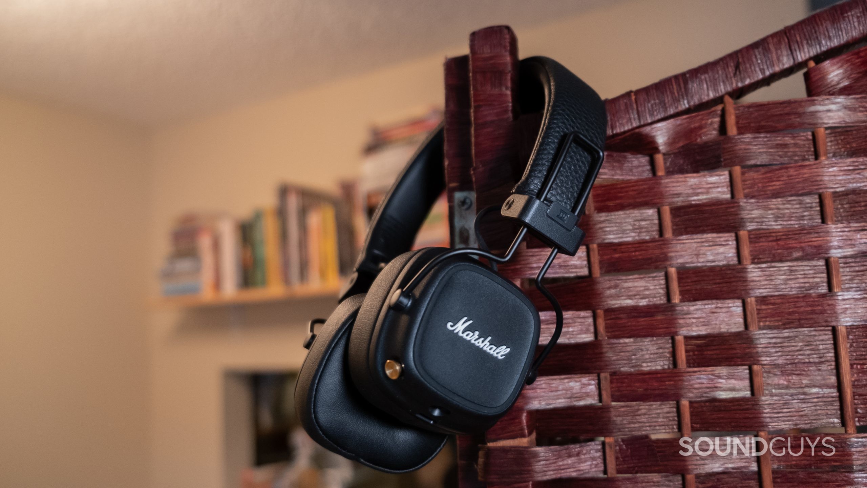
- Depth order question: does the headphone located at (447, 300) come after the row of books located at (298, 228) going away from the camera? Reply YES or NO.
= NO
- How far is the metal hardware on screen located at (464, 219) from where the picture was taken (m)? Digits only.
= 0.397
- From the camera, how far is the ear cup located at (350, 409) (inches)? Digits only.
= 12.7
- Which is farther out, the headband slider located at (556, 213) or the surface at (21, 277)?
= surface at (21, 277)
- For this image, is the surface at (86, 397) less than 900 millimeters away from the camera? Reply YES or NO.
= NO
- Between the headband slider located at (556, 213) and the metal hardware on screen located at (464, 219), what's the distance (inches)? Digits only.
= 3.5
